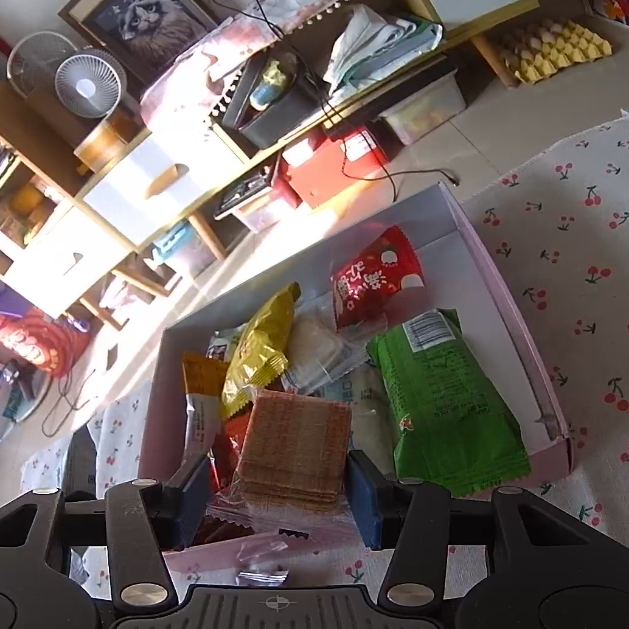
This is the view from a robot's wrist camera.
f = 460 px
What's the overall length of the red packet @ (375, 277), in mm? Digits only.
66

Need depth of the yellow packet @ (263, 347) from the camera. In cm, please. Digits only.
26.1

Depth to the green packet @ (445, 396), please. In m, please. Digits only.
0.173

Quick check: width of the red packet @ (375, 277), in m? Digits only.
0.036

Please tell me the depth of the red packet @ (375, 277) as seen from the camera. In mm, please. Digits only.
279

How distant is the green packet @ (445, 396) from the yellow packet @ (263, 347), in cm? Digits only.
11.8

